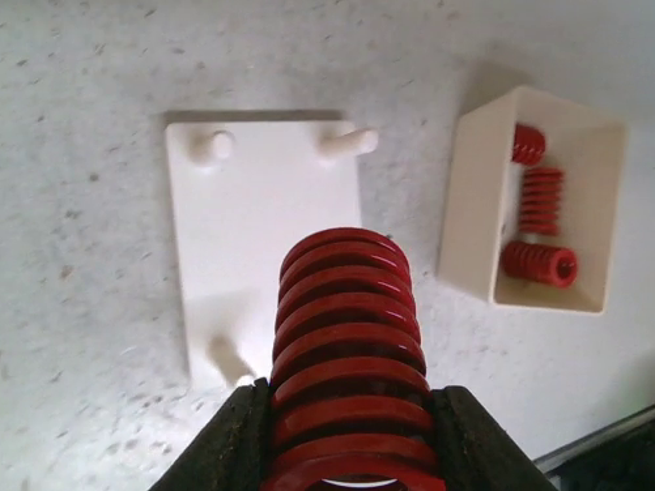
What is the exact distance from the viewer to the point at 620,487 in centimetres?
44.4

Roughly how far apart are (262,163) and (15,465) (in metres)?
0.218

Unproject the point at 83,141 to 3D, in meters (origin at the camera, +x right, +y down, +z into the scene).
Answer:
(-0.137, -0.058, 0.291)

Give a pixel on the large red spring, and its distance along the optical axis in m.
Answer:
[349,374], 0.084 m

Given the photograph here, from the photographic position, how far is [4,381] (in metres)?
0.284

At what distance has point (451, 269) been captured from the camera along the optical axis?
36.7cm

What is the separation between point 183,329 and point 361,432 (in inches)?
10.18

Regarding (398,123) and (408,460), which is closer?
(408,460)

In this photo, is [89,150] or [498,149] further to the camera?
[498,149]

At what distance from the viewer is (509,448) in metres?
0.068

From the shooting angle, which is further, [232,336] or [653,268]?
[653,268]

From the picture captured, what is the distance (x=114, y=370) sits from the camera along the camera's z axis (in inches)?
12.00

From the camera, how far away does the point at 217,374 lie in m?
0.322

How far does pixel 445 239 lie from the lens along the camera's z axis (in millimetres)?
380

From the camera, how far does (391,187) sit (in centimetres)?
36.7

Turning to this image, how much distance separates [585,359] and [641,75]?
0.897 feet

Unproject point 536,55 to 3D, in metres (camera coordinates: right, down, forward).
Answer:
(0.174, -0.158, 0.411)

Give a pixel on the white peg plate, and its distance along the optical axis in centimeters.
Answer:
(256, 231), 31.9 centimeters

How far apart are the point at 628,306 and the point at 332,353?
1.573ft
